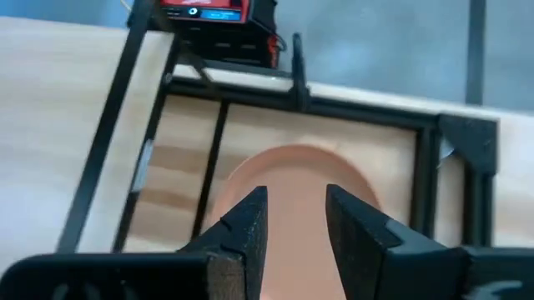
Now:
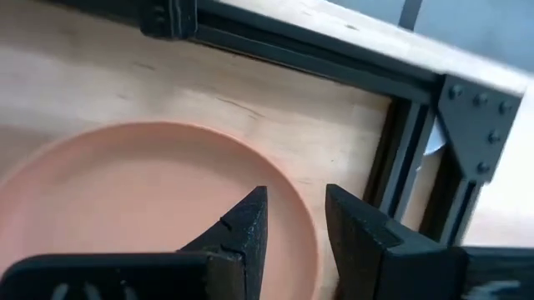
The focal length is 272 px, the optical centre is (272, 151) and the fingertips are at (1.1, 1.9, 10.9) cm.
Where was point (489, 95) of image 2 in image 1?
[472, 121]
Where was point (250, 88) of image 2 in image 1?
[338, 132]
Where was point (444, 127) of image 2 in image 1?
[448, 140]
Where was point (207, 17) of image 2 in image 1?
[315, 103]
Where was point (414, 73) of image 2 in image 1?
[420, 115]
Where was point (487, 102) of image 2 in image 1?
[471, 125]
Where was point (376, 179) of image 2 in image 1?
[414, 176]
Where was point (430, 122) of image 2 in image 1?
[438, 139]
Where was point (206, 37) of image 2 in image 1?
[315, 109]
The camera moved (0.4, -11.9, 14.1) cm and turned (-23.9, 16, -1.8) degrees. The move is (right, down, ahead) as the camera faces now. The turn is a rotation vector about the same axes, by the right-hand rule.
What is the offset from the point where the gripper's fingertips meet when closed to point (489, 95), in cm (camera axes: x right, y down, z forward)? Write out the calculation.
Same point in image 1: (472, 121)
Lens distortion: small
Corrected for the turn = (472, 121) rotated by (23.9, -16, 1.8) degrees = (392, 13)
Disparity in x = 392 - 489 = -97 px
Pixels from centre = 392 - 272 = 120 px
Depth = (focal length * move right - pixels from centre * move ahead) / disparity = (272 * 0.4 - 120 * 14.1) / (-97) = (108.8 - 1692) / (-97) = -1583.2 / (-97) = 16.3 cm
Right of the camera: about 13.2 cm
Down from the camera: about -3.4 cm
From the fingertips = (right, down, depth) - fingertips = (13.2, -3.4, 16.3) - (1.1, 1.9, 10.9) = (12.1, -5.3, 5.4) cm
Between the fingers? no
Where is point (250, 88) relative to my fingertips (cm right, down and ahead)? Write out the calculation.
Same point in image 1: (338, 132)
Lens distortion: small
Corrected for the turn = (338, 132) rotated by (23.9, -16, 1.8) degrees = (266, 10)
Disparity in y = 10 - 88 = -78 px
Pixels from centre = 10 - 151 = -141 px
Depth = (focal length * move down - pixels from centre * move ahead) / disparity = (272 * (-11.9) - (-141) * 14.1) / (-78) = (-3236.8 - (-1988.1)) / (-78) = -1248.7 / (-78) = 16.0 cm
Right of the camera = (x - centre x) * depth / focal length = (250 - 272) * 16.0 / 272 = -1.3 cm
Down from the camera = (y - centre y) * depth / focal length = (88 - 151) * 16.0 / 272 = -3.7 cm
From the fingertips = (right, down, depth) - fingertips = (-1.3, -3.7, 16.0) - (1.1, 1.9, 10.9) = (-2.4, -5.6, 5.1) cm
Between the fingers? no
